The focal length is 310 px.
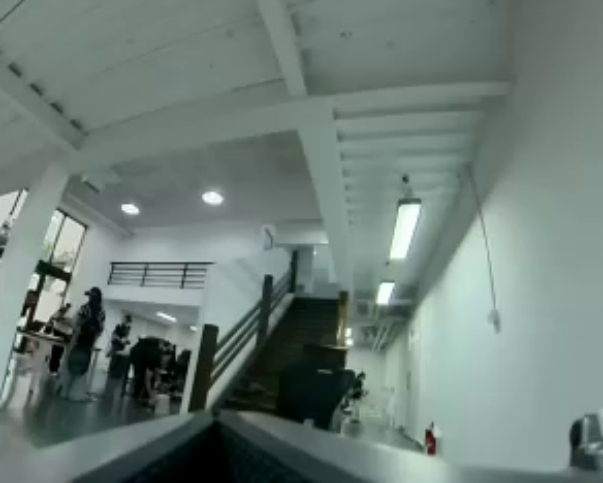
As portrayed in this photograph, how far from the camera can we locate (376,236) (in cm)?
386.5

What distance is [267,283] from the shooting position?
5.574 metres

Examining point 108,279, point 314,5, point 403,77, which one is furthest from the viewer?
point 108,279

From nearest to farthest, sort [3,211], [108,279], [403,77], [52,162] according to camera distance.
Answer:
[403,77]
[52,162]
[3,211]
[108,279]

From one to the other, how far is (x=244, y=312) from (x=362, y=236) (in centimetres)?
212.8

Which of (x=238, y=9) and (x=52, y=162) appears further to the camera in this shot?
(x=52, y=162)

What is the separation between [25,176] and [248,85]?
7.913 feet

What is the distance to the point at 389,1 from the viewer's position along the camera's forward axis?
1438 millimetres

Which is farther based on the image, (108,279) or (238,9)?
(108,279)

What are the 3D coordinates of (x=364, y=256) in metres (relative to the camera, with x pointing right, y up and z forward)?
(0.877, -0.211, 4.432)

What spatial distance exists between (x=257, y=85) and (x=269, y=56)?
229 mm

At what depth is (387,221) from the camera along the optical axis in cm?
354.4

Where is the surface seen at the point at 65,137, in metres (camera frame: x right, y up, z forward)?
(-1.894, 0.917, 2.041)

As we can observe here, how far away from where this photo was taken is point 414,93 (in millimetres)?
1814

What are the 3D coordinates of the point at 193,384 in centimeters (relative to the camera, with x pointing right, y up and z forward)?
(-113.3, -158.5, 305.4)

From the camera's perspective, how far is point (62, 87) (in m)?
1.777

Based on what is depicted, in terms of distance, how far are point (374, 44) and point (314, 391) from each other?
2.070 metres

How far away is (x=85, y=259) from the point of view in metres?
5.906

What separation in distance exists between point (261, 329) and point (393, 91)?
4.246 metres

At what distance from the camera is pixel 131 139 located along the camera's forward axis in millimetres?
2040

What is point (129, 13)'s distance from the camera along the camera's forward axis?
1388 mm

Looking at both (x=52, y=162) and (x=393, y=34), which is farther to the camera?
(x=52, y=162)

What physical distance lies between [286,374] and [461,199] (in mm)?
2297
